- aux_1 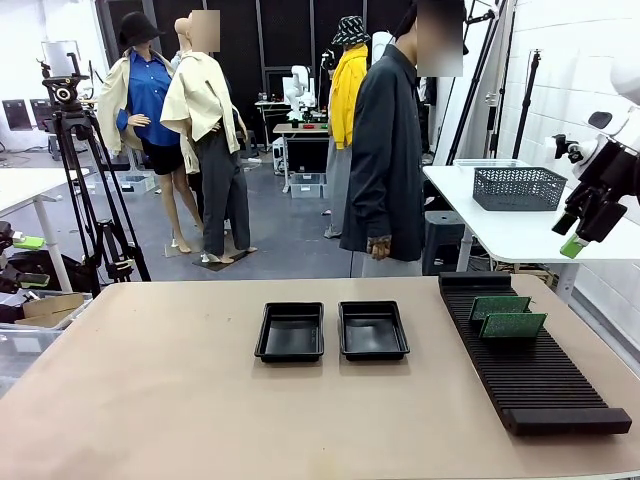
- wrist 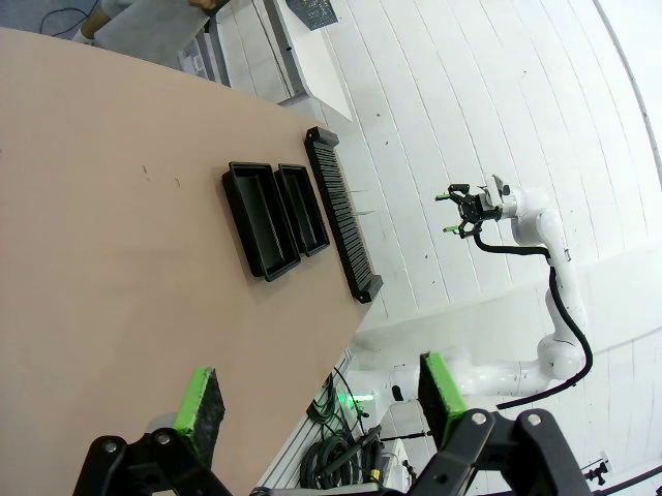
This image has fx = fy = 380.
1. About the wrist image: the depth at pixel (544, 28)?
approx. 1.660 metres
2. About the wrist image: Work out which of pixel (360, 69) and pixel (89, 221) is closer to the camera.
pixel (89, 221)
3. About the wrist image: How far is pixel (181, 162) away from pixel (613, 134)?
approx. 2.243 metres
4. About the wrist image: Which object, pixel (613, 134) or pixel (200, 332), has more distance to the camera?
pixel (613, 134)
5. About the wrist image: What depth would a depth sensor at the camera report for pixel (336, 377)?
approx. 1.065 metres
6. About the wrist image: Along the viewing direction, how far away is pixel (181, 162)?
approx. 0.469 metres
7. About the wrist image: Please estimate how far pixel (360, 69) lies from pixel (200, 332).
approx. 2.056 metres
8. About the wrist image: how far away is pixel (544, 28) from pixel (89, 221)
approx. 2.390 metres
